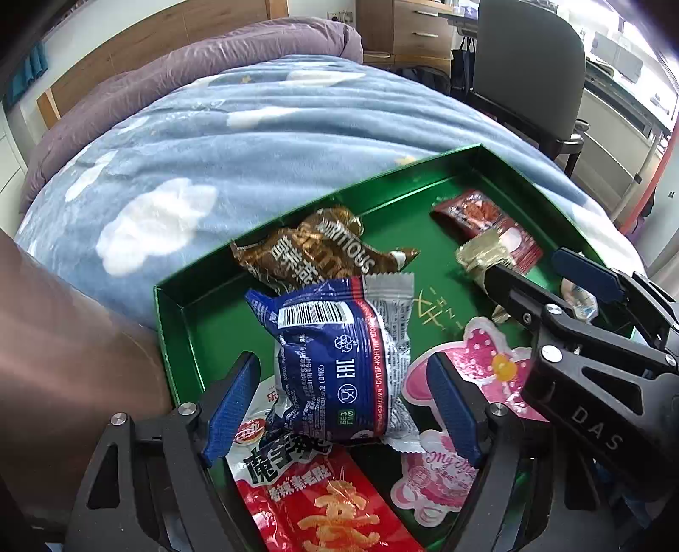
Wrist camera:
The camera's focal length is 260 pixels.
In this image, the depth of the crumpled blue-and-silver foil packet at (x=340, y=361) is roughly nine centimetres.
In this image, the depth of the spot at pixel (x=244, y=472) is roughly ten centimetres.
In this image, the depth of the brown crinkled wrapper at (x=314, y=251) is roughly thirteen centimetres.
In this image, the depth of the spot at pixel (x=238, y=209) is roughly twenty centimetres.
